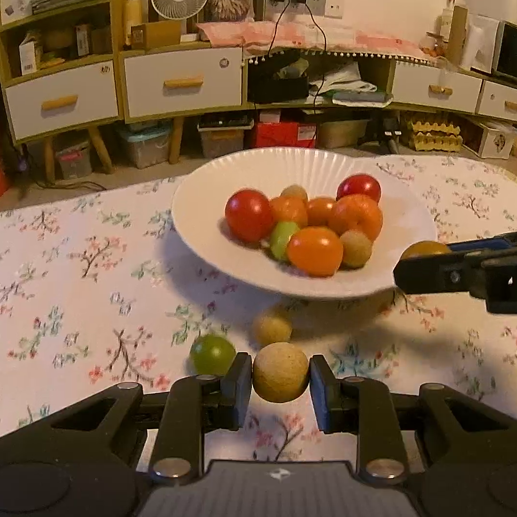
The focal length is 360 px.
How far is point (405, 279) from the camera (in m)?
0.161
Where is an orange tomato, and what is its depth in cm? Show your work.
Pixel: (315, 251)
Opposite edges: (292, 236), (340, 265)
Size in the image = √((340 − 292)² + (265 − 236)²) = 56 px
Real size ≈ 3.7 cm
Distance from the camera = focal length × real size ÷ size in the image = 360 × 3.7 ÷ 56 = 23.8 cm
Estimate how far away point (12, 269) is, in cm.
25.8
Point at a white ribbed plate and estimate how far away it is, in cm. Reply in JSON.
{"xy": [270, 170], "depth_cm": 33.7}
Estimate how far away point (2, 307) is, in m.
0.225
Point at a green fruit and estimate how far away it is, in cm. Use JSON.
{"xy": [213, 353], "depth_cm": 19.6}
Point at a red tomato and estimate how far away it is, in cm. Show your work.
Pixel: (248, 209)
Opposite edges: (238, 191), (260, 240)
Size in the image = √((260 − 238)² + (240 − 191)²) = 54 px
Real size ≈ 3.9 cm
Distance from the camera = focal length × real size ÷ size in the image = 360 × 3.9 ÷ 54 = 26.0 cm
